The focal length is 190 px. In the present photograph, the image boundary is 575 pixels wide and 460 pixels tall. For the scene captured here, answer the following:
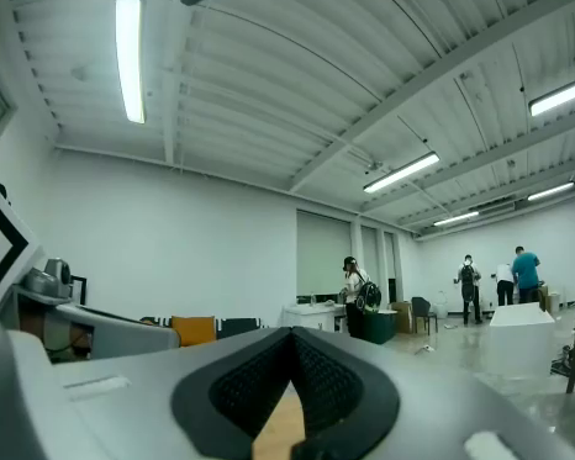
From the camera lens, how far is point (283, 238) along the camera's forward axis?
300.1 centimetres

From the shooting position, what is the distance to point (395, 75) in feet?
3.94

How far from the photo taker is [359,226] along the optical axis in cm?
396.9

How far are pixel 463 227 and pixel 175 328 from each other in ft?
19.54

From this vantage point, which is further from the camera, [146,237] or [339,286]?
[339,286]

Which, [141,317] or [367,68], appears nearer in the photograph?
[367,68]

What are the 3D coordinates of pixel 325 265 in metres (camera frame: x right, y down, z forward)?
(0.706, 0.672, 3.402)

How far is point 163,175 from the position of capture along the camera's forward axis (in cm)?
233.6

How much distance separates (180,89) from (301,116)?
1256 mm

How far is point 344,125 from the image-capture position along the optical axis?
186.5cm

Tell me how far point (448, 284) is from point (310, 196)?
4315 millimetres

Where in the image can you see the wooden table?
(275, 442)

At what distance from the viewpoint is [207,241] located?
7.978 feet

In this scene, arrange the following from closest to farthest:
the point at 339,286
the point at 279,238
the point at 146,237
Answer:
the point at 146,237 < the point at 279,238 < the point at 339,286

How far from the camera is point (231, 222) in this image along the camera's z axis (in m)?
2.65

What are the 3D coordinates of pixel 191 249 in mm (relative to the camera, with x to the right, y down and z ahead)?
(-1265, 258, 2300)

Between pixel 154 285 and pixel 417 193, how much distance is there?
13.684 feet

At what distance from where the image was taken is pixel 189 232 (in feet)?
7.69
